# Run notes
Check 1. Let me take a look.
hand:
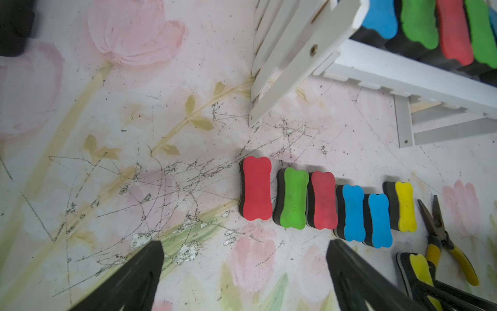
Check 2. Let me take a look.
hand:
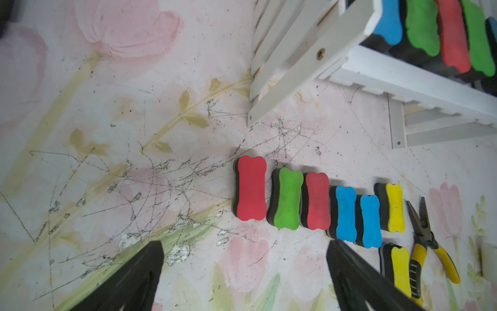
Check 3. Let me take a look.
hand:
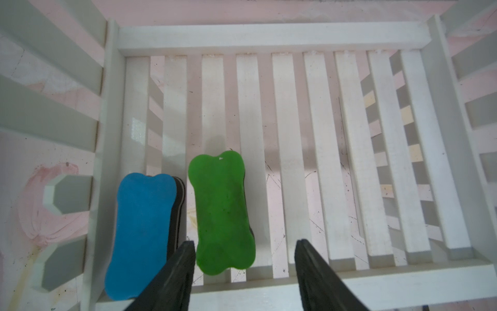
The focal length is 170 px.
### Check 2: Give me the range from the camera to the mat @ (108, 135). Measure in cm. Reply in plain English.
The mat @ (108, 135) appears at a camera distance of 18.8 cm.

